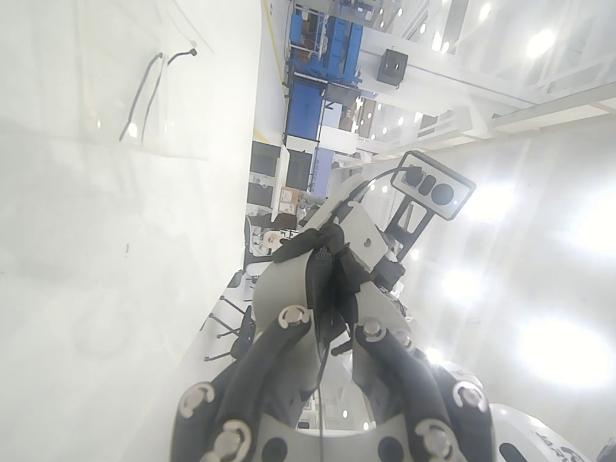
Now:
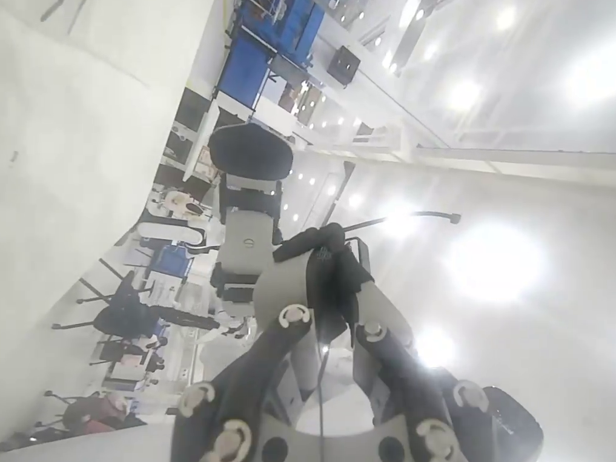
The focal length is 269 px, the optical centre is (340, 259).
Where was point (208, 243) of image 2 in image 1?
hidden
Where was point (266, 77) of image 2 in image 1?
[323, 108]
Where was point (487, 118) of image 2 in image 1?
[580, 54]
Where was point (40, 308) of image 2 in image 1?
[173, 356]
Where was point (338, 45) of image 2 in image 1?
[382, 50]
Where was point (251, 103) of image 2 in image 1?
[314, 136]
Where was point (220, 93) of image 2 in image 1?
[288, 137]
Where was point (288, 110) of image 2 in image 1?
[348, 130]
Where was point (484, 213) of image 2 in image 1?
[606, 167]
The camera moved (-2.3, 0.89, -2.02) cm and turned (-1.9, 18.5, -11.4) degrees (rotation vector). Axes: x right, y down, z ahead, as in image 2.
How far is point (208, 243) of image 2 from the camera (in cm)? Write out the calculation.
Same point in image 1: hidden, so can't triangulate
Depth: about 250.2 cm
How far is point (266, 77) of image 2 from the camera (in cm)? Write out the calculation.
Same point in image 1: (323, 108)
Lens distortion: small
Corrected for the turn = (323, 108) rotated by (1.9, -18.5, 11.4) degrees = (265, 77)
Shift in x = 265 - 266 = -1 px, too small to triangulate
Depth: about 515.4 cm
